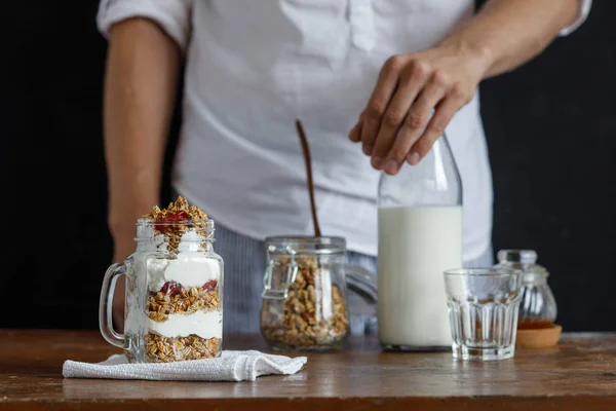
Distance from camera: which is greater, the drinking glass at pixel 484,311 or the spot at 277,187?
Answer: the spot at 277,187
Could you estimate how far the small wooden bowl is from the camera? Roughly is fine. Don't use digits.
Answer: one hundred sixty-nine centimetres
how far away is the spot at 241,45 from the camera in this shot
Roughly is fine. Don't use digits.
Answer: two hundred four centimetres
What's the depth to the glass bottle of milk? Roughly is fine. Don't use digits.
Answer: one hundred sixty-six centimetres
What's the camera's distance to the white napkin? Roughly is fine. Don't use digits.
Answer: one hundred thirty-five centimetres
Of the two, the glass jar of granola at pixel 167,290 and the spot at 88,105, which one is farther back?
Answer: the spot at 88,105
